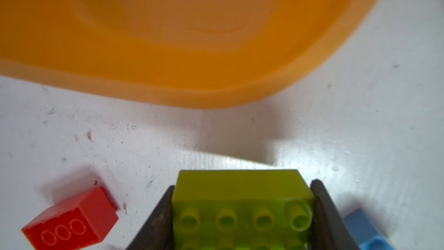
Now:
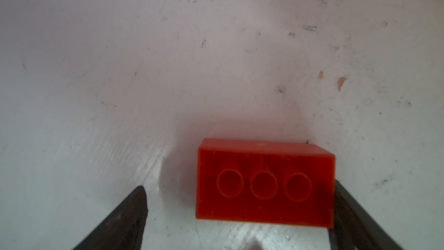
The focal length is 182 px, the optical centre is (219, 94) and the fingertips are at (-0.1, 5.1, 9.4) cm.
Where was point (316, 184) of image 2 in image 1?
[84, 222]
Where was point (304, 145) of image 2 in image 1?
[90, 187]
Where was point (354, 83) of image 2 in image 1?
[96, 132]
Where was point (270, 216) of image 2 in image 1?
[75, 246]
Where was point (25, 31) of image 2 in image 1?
out of view
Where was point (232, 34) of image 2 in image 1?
[18, 140]
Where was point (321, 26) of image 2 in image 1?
[56, 106]
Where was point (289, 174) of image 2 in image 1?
[69, 222]
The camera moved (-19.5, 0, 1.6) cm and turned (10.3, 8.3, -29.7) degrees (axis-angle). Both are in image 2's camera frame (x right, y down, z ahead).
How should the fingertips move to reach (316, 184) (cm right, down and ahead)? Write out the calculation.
In image 1: (84, 222)
Lens distortion: small
Corrected for the turn = (84, 222) rotated by (-10.3, -8.3, 29.7) degrees = (-58, 180)
Parallax in x = -58 - 316 = -374 px
Pixels from centre = -58 - 219 = -277 px
Depth = (focal length * move right - pixels from centre * move ahead) / parallax = (182 * (-19.5) - (-277) * 1.6) / (-374) = (-3549 - (-443.2)) / (-374) = -3105.8 / (-374) = 8.3 cm
Right of the camera: about 4.5 cm
Down from the camera: about 3.9 cm
Offset = (right, down, depth) - fingertips = (4.5, 3.9, 8.3) - (-0.1, 5.1, 9.4) = (4.6, -1.2, -1.1) cm
Would the fingertips close on that exact spot? maybe
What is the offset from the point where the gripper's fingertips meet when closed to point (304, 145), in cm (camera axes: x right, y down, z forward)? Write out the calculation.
In image 1: (90, 187)
Lens distortion: small
Corrected for the turn = (90, 187) rotated by (-10.3, -8.3, 29.7) degrees = (-16, 142)
Parallax in x = -16 - 304 = -320 px
Pixels from centre = -16 - 219 = -235 px
Depth = (focal length * move right - pixels from centre * move ahead) / parallax = (182 * (-19.5) - (-235) * 1.6) / (-320) = (-3549 - (-376)) / (-320) = -3173 / (-320) = 9.9 cm
Right of the camera: about 4.7 cm
Down from the camera: about 2.6 cm
Offset = (right, down, depth) - fingertips = (4.7, 2.6, 9.9) - (-0.1, 5.1, 9.4) = (4.8, -2.5, 0.5) cm
Would the fingertips close on that exact spot? no
